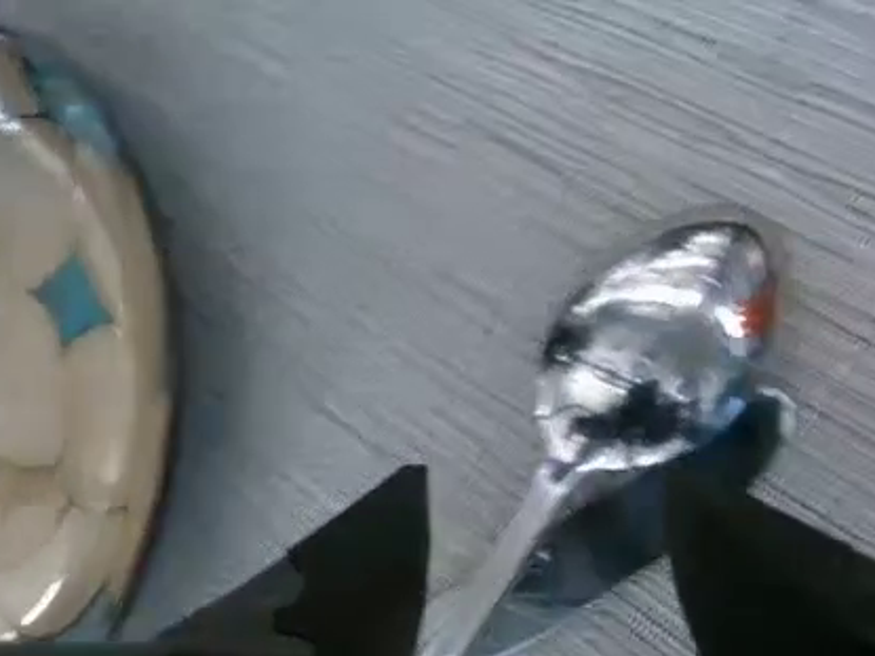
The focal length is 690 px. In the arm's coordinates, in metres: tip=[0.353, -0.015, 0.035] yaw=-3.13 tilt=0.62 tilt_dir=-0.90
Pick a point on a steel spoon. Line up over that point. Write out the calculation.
Steel spoon: pixel (665, 361)
Going straight down, the gripper lands at: (613, 490)
Offset right in the image ≈ 0.011 m
Offset up in the image ≈ 0.027 m
Image right, in the arm's axes = (cos(yaw), sin(yaw)) = (cos(-3.13), sin(-3.13)) = (-1.000, -0.012)
Image up, in the arm's axes = (-sin(yaw), cos(yaw)) = (0.012, -1.000)
Move = offset right · image right + offset up · image up = 0.011 · (-1.000, -0.012) + 0.027 · (0.012, -1.000) = (-0.011, -0.027) m
Goal = tip + move = (0.353, -0.015) + (-0.011, -0.027) = (0.342, -0.042) m
Length of the move = √((-0.011)² + (-0.027)²) = 0.029 m
Already lined up (within 0.02 m)? 0.029 ≥ 0.02, so no
